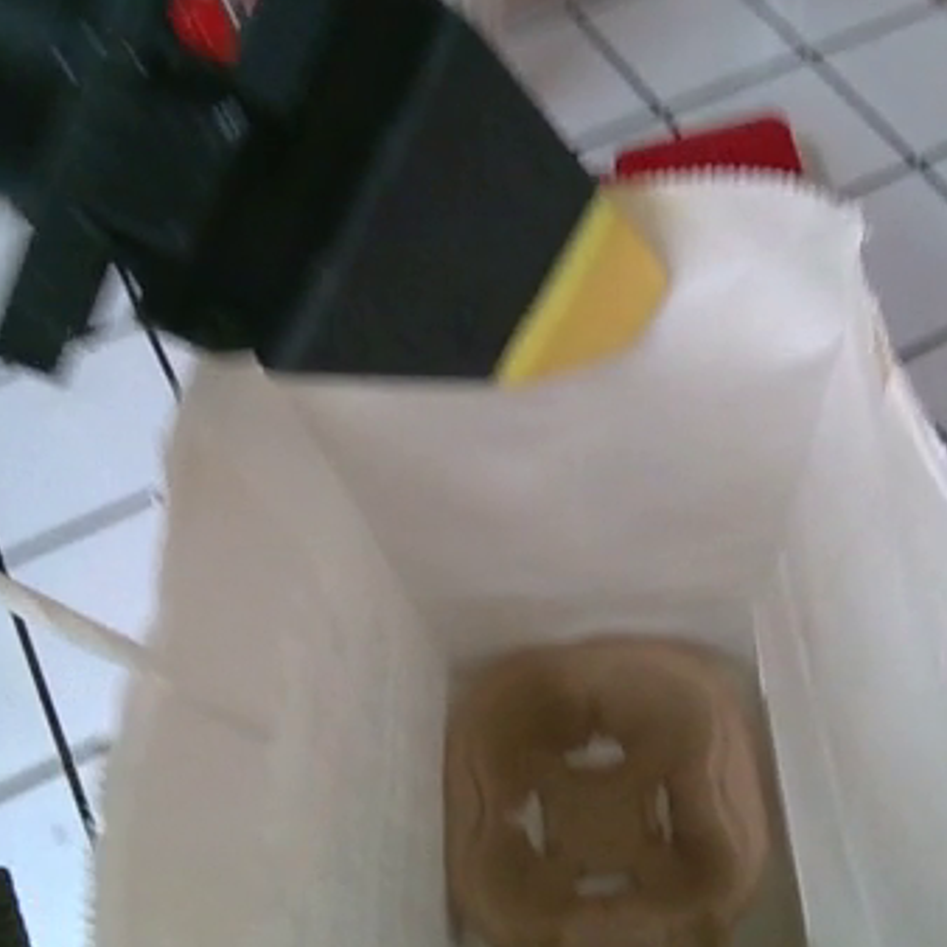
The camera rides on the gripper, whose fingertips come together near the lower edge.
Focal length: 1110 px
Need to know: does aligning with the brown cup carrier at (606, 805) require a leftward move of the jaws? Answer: no
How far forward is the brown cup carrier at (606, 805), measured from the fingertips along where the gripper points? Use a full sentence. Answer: Ignoring sideways offset, the brown cup carrier at (606, 805) is ahead of the fingertips along the gripper's pointing direction by 22.3 centimetres.
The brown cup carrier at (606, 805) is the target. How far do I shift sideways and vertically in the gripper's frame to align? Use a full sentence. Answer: In the end effector's frame, pointing the fingers straight at the brown cup carrier at (606, 805) calls for a shift of 2.2 centimetres right and 17.9 centimetres down.
